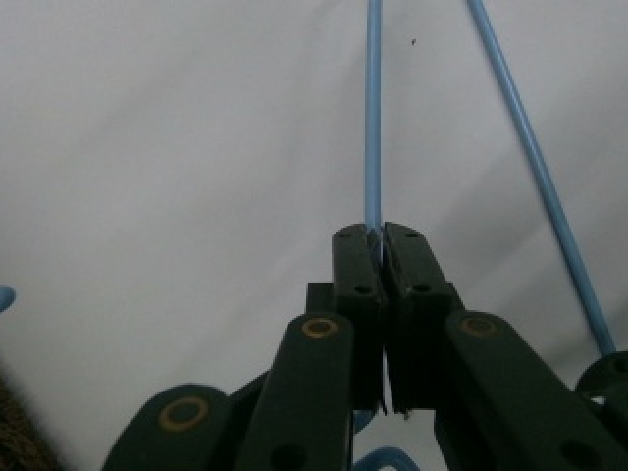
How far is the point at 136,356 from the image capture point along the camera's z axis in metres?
0.168

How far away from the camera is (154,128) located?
0.562 feet

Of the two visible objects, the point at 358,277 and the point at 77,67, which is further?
the point at 77,67

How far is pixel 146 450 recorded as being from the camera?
49mm

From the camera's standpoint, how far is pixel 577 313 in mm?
148

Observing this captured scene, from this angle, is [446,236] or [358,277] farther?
[446,236]

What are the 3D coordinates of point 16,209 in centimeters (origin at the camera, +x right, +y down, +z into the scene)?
(-12.2, -1.1, 17.7)

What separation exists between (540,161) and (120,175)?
0.161 meters

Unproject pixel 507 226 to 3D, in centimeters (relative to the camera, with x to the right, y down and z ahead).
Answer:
(7.1, -0.3, 15.3)

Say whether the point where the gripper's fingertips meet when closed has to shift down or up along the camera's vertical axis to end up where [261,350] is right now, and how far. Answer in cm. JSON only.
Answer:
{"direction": "down", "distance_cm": 3.7}

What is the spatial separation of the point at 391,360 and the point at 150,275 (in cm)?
12.0

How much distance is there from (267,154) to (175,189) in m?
0.039

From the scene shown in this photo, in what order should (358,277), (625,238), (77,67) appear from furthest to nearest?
(77,67), (625,238), (358,277)

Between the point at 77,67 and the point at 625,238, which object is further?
the point at 77,67

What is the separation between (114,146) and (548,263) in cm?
17.3

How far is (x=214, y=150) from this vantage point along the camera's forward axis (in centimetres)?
16.8

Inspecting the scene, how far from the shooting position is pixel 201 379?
16.5cm

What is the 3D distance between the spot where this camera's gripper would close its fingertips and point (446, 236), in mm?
55

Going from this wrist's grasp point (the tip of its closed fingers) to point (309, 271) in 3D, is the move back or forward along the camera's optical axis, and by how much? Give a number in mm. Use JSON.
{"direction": "forward", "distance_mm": 50}

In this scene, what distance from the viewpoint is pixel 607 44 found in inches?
5.92

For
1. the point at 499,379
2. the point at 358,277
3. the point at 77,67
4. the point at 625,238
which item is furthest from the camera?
the point at 77,67

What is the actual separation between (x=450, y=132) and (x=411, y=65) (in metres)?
0.030

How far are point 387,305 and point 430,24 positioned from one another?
0.411 ft

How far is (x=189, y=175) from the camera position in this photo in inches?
6.64

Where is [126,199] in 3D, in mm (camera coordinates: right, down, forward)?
(-74, -14, 172)

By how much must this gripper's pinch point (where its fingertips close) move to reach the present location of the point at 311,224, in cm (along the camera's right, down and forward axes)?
(-1.6, -1.1, 5.0)

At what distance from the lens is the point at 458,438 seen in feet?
0.220
